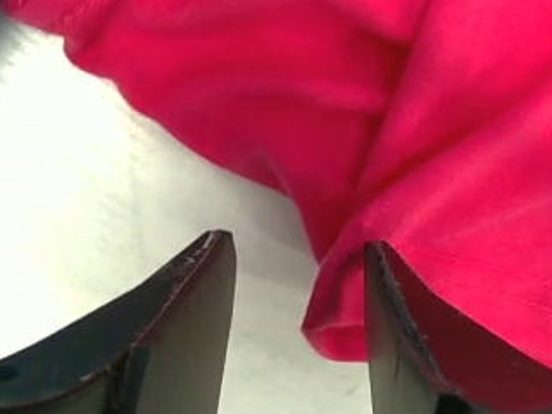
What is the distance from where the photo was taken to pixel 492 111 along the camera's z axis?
15.6cm

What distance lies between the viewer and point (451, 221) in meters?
0.166

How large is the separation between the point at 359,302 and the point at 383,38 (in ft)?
0.209

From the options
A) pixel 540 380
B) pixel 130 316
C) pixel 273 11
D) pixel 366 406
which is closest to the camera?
pixel 540 380

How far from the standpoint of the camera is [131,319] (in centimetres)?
9.7

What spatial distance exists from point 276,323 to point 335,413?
36mm

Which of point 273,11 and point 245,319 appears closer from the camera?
point 273,11

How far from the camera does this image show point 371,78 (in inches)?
6.18

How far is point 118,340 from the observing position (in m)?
0.090

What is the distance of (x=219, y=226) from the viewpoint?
17.7cm

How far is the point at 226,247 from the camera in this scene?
146mm

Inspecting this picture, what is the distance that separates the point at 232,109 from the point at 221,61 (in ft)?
0.038

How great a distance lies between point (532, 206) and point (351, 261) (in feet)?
0.156

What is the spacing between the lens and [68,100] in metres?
0.163

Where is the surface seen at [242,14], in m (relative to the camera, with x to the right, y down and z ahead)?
(-0.007, -0.043, 0.151)

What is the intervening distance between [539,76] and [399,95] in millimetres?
33

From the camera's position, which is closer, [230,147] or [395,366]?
[395,366]

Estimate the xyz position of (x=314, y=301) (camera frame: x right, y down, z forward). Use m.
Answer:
(0.010, 0.023, 0.168)

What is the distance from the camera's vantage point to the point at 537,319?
0.599ft

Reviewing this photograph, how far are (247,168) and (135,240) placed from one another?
0.116 ft

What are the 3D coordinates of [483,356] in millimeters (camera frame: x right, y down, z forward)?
(25, 18, 82)

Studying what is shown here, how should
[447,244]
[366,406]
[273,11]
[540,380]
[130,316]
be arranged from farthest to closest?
[366,406], [447,244], [273,11], [130,316], [540,380]

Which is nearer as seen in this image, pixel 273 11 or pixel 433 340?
pixel 433 340
